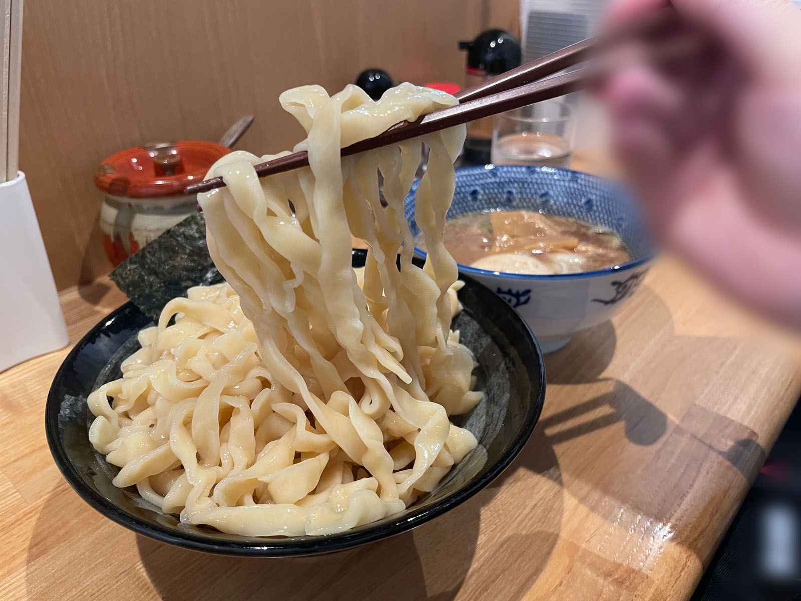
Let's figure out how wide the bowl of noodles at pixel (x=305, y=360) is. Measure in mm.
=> about 232 mm
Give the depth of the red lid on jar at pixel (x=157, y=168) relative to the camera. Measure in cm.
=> about 49.2 cm
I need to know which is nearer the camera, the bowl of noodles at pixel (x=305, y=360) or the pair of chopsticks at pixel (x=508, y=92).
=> the pair of chopsticks
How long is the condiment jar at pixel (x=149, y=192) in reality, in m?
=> about 0.099 m
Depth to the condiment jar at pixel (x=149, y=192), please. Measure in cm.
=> about 47.8 cm
